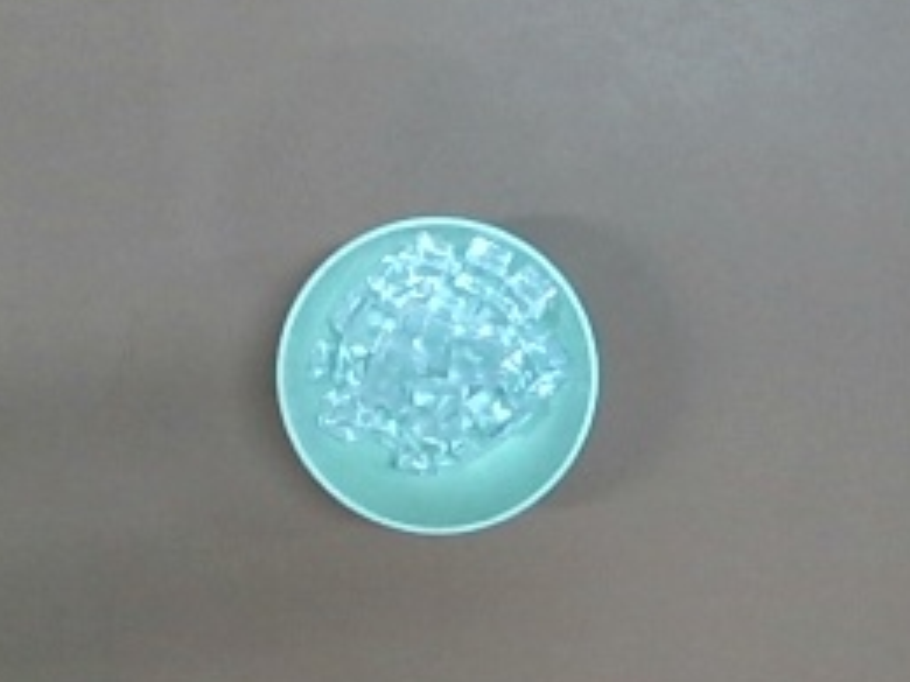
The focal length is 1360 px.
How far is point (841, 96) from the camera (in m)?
0.611
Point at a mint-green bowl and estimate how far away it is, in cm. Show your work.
Location: (460, 498)
Edge pixels: (278, 375), (596, 375)
Size in the image = 596 - 278 = 318 px
True size ≈ 13.6 cm
Depth = focal length · true size / size in the image = 1360 · 13.6 / 318 = 58.2 cm
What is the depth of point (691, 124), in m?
0.611
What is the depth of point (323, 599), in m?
0.634
